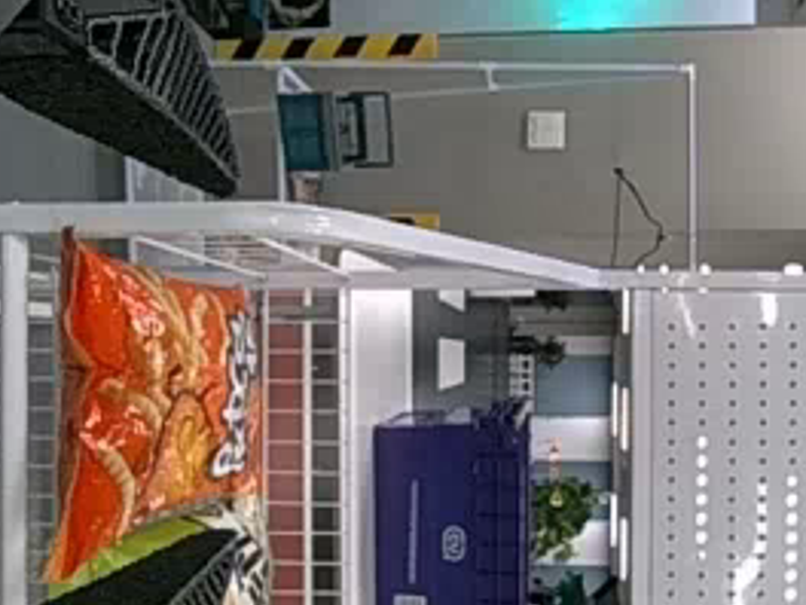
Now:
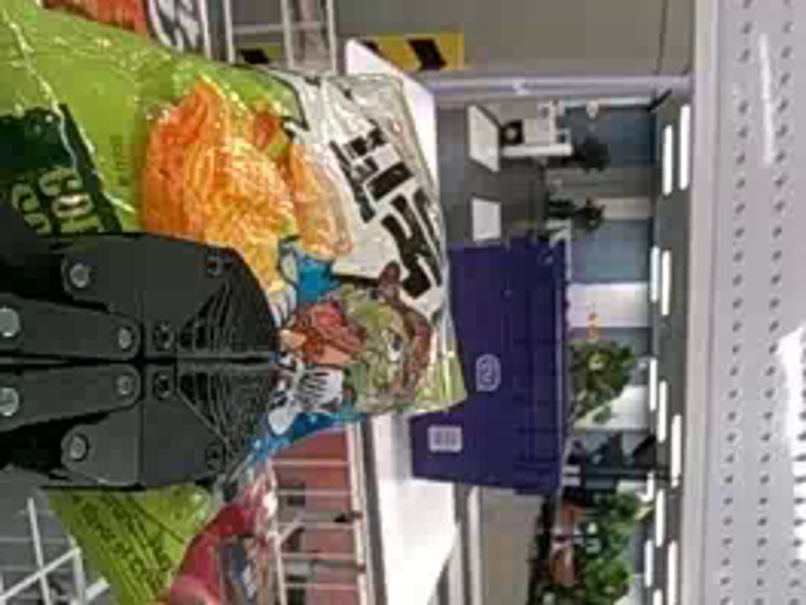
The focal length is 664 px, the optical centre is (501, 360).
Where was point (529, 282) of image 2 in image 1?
[496, 460]
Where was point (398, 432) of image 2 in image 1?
[364, 600]
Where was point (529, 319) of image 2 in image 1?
[495, 493]
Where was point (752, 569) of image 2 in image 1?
out of view
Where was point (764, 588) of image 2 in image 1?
out of view
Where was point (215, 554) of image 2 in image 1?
out of view
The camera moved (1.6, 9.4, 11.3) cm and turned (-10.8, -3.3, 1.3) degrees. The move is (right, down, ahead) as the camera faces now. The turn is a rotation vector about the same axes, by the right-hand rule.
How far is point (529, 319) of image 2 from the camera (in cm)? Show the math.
Same point in image 1: (495, 493)
Lens distortion: small
With the camera's turn undone = (495, 493) rotated by (10.8, 3.3, -1.3) degrees = (535, 366)
Shift in y = 366 - 319 = 47 px
Pixels from centre = 366 - 360 = 6 px
Depth = (focal length * move down - pixels from centre * move ahead) / shift = (664 * 9.4 - 6 * 11.3) / 47 = (6241.6 - 67.8) / 47 = 6173.8 / 47 = 131.4 cm
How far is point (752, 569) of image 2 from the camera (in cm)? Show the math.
Same point in image 1: out of view, so can't triangulate
Estimated depth ≈ 49.0 cm
